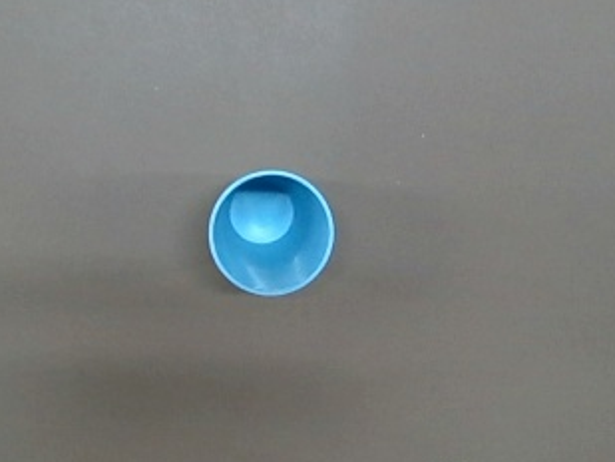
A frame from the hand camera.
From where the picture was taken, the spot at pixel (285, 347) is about 59.9 cm away.
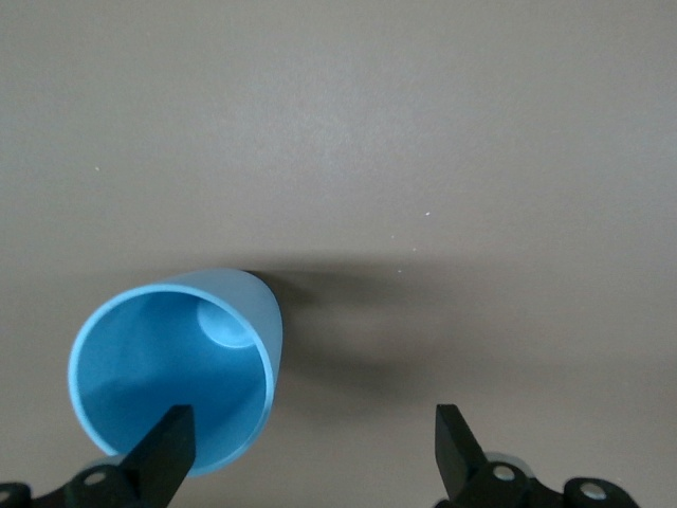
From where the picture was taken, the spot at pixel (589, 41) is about 23.1 cm away.
